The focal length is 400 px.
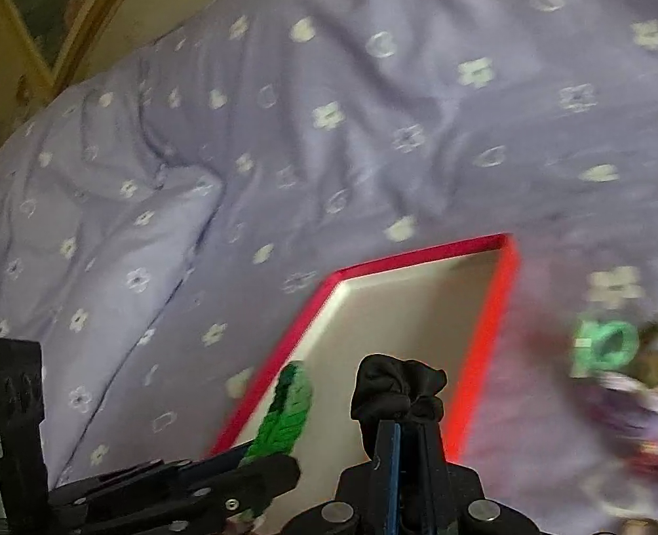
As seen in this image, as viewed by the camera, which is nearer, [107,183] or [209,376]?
[209,376]

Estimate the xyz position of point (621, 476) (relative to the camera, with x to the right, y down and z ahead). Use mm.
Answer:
(143, 101, 141)

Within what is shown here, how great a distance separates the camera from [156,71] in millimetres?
836

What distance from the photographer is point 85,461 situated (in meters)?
0.49

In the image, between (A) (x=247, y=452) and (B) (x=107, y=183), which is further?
(B) (x=107, y=183)

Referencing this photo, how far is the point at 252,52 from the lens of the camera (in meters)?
0.63

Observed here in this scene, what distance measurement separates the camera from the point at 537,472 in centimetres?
17.3

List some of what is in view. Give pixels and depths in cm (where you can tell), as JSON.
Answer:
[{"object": "scrunchie", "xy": [399, 387], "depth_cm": 13.3}, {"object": "box", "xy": [493, 311], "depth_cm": 26.5}, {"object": "bracelet", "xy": [287, 409]}]

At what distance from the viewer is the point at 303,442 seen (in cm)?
30.2

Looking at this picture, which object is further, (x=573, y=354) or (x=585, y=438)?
(x=573, y=354)

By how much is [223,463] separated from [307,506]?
0.337 ft

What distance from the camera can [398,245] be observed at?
46.9cm

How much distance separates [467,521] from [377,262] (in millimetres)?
360

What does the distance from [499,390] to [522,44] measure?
45.4 centimetres

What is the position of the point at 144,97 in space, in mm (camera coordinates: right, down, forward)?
(-470, -430, 869)

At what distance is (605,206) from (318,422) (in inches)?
12.24

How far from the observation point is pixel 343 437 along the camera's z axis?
283 mm

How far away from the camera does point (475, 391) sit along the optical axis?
0.23 metres
